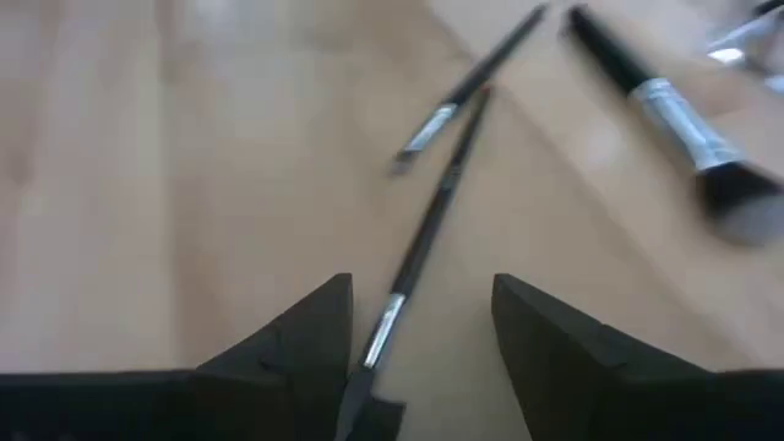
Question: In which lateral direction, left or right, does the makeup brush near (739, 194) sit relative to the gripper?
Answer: right

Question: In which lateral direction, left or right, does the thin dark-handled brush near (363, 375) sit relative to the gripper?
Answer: left

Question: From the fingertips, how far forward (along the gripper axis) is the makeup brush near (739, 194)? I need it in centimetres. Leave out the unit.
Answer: 3.0

